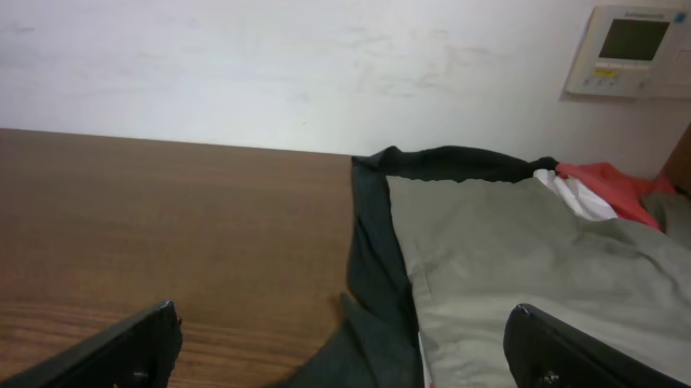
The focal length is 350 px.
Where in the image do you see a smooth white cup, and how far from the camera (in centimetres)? not in frame
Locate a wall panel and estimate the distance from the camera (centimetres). (625, 49), 56 centimeters
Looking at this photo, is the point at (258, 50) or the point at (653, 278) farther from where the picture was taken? the point at (258, 50)
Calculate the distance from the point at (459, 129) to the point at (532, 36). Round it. approx. 18 centimeters
